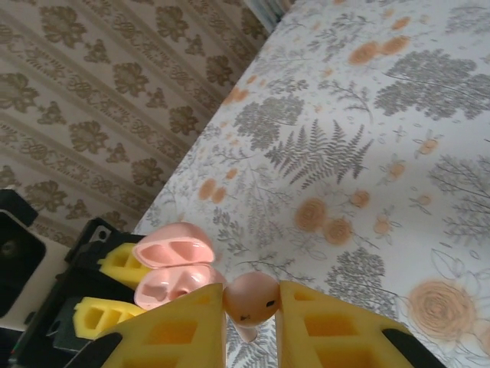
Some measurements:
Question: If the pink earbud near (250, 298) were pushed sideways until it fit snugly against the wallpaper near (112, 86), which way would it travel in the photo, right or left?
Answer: left

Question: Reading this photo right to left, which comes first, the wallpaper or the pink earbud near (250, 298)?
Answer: the pink earbud

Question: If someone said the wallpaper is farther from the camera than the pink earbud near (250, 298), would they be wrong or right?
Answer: right

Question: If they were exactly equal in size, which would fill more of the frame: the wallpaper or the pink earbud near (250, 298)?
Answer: the pink earbud

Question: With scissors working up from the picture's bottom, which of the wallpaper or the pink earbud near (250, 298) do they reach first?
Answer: the pink earbud

